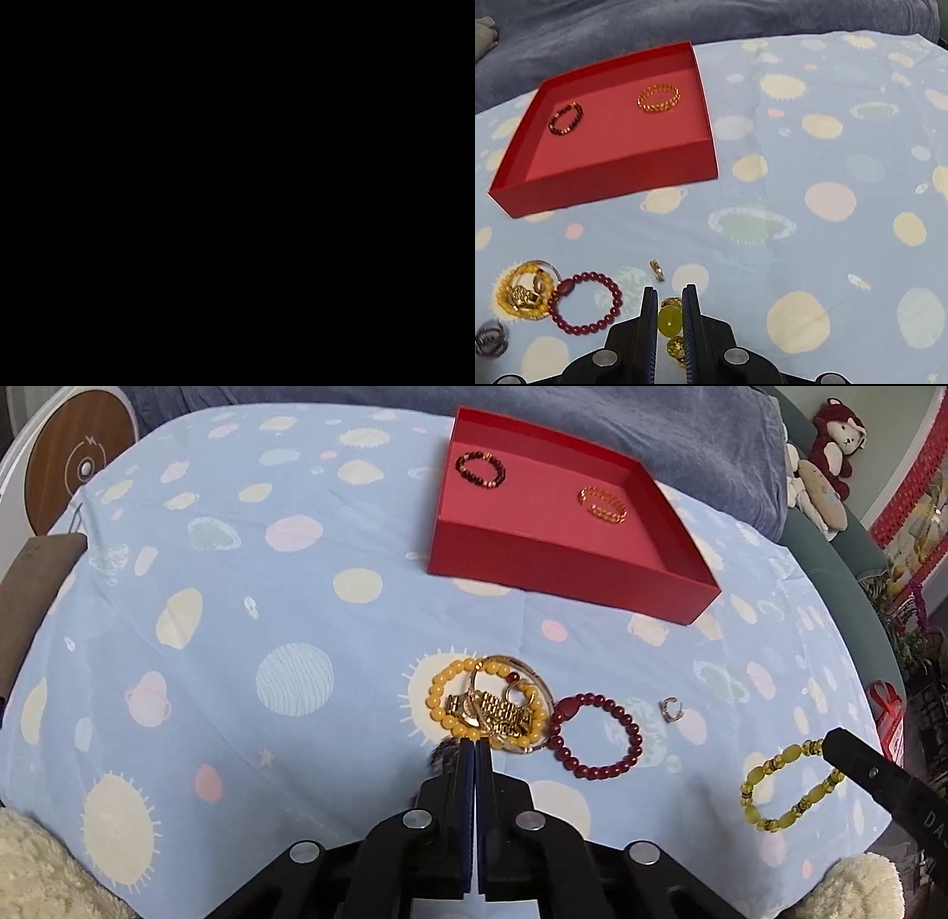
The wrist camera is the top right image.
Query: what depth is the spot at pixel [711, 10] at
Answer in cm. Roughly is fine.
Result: 82cm
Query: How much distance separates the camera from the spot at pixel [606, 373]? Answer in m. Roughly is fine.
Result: 0.06m
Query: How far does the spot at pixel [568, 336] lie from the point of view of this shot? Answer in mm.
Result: 211mm
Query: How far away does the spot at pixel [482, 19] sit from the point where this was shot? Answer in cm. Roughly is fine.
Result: 97cm
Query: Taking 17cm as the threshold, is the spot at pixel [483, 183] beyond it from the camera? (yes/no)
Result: Yes
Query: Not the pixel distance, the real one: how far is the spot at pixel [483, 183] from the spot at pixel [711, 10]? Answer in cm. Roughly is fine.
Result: 78cm
